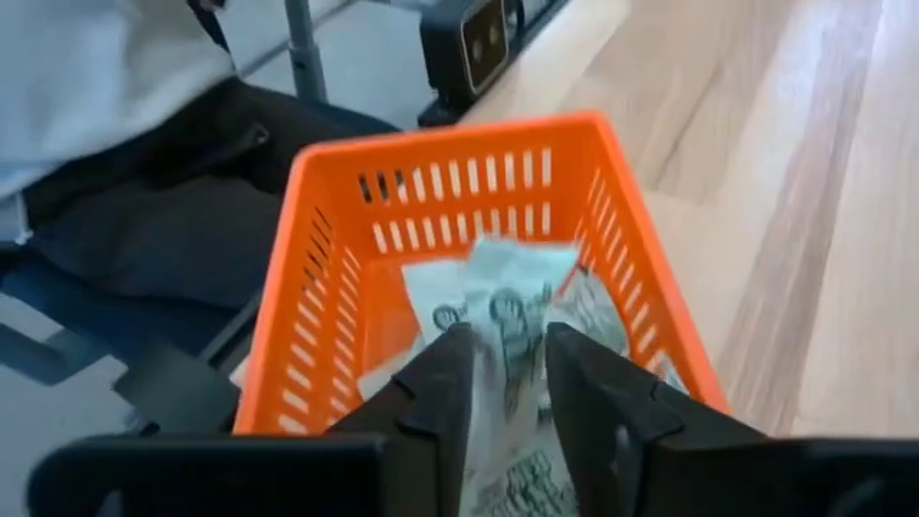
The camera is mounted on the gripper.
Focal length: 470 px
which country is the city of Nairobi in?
Nairobi is in Kenya.
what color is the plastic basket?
bright orange
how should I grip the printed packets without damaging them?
pinch gently, avoid tearing the wrapper
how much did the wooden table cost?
I can't tell its price from a photo.
